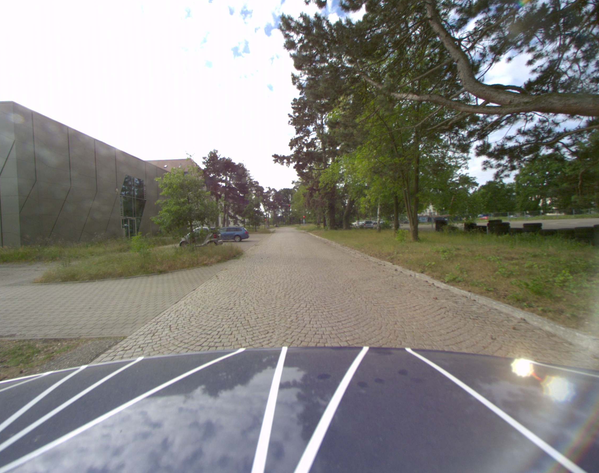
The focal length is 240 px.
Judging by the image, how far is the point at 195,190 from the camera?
502 inches

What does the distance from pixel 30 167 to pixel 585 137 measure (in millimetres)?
28300

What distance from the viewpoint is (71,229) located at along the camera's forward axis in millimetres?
18575

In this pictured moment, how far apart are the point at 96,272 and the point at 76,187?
18.1 metres

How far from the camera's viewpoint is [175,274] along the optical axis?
8.31 meters

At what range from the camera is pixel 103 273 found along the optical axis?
24.1 feet

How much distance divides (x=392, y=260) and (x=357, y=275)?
81.6 inches

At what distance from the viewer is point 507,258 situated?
7.93 meters

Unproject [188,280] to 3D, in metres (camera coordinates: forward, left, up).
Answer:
(7.53, 3.58, -1.41)

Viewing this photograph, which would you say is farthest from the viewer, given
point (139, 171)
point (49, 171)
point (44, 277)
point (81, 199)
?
point (139, 171)

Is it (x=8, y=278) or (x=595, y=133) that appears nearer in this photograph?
(x=595, y=133)

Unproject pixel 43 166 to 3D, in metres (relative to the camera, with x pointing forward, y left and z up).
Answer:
(16.28, 18.81, 5.12)

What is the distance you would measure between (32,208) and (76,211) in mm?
3634

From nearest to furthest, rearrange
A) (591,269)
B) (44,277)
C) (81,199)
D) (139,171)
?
(591,269), (44,277), (81,199), (139,171)

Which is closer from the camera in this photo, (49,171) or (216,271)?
(216,271)

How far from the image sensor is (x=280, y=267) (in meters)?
9.02

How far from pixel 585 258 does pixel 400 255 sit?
481 centimetres

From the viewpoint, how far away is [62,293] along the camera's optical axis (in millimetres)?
6175

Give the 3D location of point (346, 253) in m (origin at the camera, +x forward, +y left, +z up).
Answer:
(13.14, -2.49, -0.89)

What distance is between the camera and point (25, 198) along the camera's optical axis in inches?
594

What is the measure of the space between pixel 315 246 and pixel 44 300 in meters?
13.1

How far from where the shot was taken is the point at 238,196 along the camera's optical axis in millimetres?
51574

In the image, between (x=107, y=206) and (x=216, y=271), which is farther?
(x=107, y=206)
